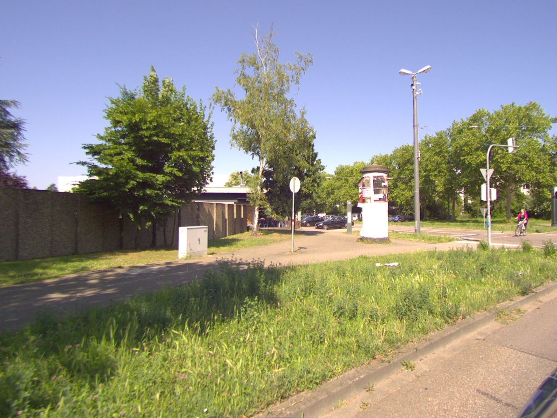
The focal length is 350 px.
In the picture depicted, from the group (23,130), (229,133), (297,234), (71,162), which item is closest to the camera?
(71,162)

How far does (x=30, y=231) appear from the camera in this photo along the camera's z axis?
12.2 m

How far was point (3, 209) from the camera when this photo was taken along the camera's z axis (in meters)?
11.6

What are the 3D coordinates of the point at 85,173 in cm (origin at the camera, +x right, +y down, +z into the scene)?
(-657, -116, 1178)

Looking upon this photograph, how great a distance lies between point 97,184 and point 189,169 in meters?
3.31

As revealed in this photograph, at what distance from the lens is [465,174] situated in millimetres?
49484

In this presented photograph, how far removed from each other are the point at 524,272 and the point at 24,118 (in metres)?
43.2

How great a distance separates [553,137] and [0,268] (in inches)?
2245

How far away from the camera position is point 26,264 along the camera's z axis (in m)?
10.3

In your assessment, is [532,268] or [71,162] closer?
[532,268]

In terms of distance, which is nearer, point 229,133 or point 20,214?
point 20,214

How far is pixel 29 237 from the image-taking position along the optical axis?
12175mm

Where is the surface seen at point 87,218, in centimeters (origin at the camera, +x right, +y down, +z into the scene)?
(-769, 39, 1397)

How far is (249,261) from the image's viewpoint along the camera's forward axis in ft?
35.2

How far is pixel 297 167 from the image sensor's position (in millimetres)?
27642

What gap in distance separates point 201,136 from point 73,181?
5027 millimetres

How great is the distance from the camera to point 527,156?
4304 cm

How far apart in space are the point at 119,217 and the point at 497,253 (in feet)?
48.1

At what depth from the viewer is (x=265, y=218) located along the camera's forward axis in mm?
46208

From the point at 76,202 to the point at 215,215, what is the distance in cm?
1012

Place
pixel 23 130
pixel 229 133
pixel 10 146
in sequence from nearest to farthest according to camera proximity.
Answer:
pixel 229 133 → pixel 10 146 → pixel 23 130

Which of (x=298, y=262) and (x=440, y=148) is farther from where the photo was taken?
(x=440, y=148)

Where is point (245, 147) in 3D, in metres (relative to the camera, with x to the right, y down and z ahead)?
(-2.19, -3.95, 23.26)
